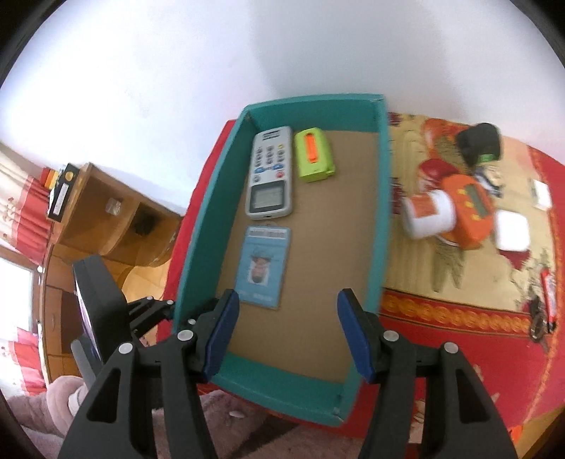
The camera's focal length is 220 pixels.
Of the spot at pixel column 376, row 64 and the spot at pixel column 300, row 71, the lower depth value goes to the spot at pixel column 376, row 64.
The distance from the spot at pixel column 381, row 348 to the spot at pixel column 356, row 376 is 87 millimeters.
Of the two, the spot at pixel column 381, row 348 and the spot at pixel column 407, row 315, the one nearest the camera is the spot at pixel column 381, row 348.
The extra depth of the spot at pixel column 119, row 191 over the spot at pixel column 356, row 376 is 715 millimeters.
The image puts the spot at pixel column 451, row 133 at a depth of 201 millimeters.
